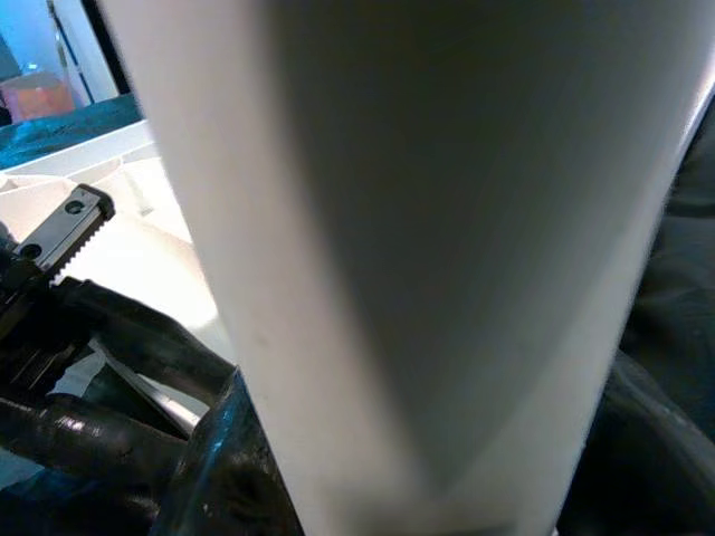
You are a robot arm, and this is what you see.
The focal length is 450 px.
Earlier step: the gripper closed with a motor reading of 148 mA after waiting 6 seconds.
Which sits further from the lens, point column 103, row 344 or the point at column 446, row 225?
I'd go with point column 103, row 344.
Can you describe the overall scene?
A smooth, pale object fills the middle of the view, very close to the camera and partly in shadow. Black mechanical parts and a toothed metal bar are on the left, with bright white surfaces behind them. Dark material is on the right, and there is a bluish area in the top left corner.
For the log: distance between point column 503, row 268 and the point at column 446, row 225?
Straight line: 0.8 centimeters.
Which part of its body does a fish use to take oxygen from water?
Its gills
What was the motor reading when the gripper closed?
The motor reading was 148 mA.
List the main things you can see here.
Pale tapered object, black gripper parts, toothed metal bar, white surfaces, dark material
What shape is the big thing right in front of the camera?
It tapers, wider at the top and narrower toward the bottom.
